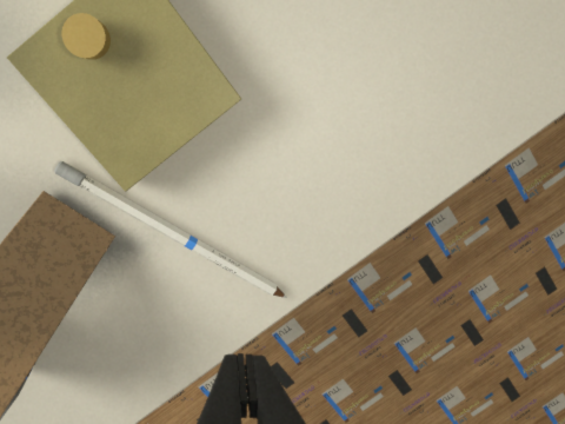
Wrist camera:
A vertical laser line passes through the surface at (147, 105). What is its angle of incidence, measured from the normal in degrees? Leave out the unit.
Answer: 0
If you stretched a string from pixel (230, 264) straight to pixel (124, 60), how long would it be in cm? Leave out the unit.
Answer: 12.2
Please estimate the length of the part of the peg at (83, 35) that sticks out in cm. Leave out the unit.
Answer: 1.5
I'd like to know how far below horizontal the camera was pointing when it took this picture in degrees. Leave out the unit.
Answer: 70
